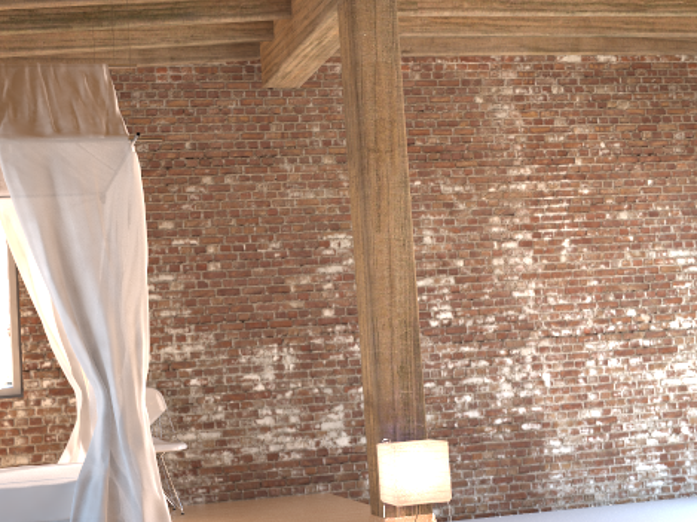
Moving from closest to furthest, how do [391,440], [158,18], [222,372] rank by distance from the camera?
[391,440]
[158,18]
[222,372]

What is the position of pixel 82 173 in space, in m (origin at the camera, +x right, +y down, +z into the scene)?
(-1.27, -0.42, 6.24)

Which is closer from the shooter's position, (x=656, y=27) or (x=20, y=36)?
(x=20, y=36)

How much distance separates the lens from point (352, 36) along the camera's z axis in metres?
7.64

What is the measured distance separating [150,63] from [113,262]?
3.97m

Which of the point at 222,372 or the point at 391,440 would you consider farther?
the point at 222,372

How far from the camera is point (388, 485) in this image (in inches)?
283

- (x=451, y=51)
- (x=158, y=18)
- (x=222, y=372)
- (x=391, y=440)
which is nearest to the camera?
(x=391, y=440)

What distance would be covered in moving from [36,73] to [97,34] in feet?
7.73

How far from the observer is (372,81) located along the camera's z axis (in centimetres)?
764

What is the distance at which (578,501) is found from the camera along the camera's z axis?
10.5m

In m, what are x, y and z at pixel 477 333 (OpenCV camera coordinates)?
(1.03, 0.58, 10.46)

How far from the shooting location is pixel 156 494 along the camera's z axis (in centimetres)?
618

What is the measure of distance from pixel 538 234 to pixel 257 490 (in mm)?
3059

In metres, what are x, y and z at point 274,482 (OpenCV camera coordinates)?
(-0.55, 1.67, 9.91)

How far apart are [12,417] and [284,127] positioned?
2996 millimetres

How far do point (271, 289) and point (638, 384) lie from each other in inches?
124

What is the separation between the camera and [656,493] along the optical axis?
35.2ft

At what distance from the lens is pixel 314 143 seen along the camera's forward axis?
1025cm

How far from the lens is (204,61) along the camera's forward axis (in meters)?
10.0

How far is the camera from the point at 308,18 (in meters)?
8.59

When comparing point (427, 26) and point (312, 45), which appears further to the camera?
point (427, 26)

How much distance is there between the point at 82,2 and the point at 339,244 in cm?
306
